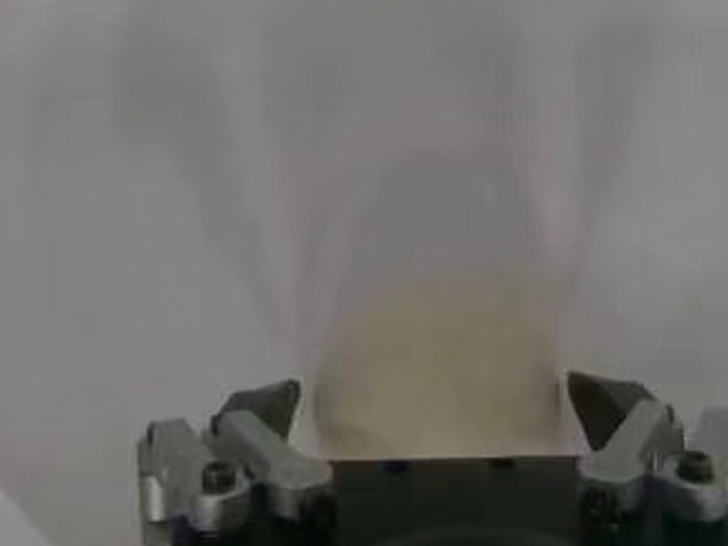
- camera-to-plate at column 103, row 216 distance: 23.5cm
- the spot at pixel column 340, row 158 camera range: 24.4cm
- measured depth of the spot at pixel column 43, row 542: 24.9cm
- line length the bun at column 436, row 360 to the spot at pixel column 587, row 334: 5.2cm
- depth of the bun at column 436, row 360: 24.3cm
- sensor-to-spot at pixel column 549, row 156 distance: 24.4cm
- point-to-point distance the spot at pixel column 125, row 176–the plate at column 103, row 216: 1.4cm
